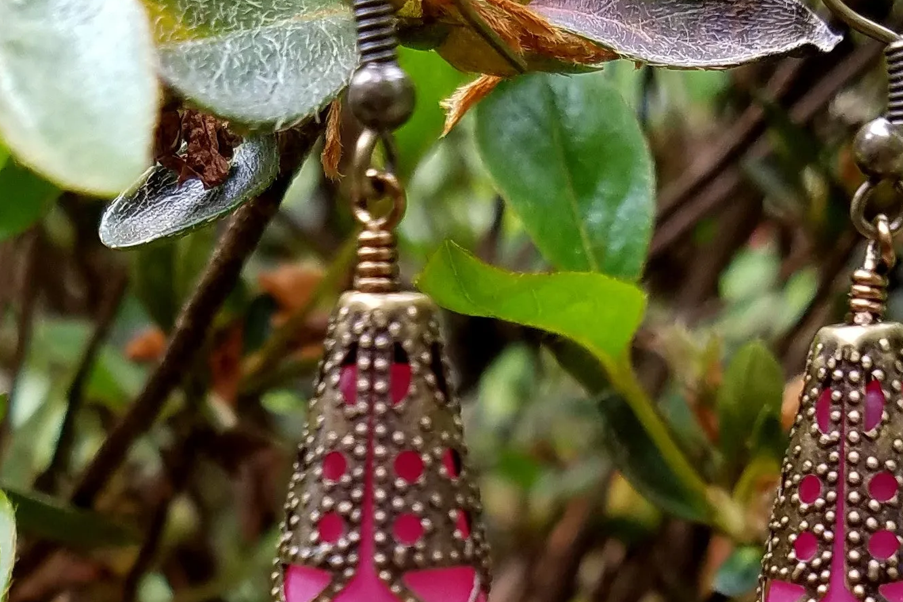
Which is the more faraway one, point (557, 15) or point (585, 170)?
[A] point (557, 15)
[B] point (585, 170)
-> B
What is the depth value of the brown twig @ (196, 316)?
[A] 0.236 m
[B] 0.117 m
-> B
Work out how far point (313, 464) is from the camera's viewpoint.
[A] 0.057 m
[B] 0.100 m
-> B
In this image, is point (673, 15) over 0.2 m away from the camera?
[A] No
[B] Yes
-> A
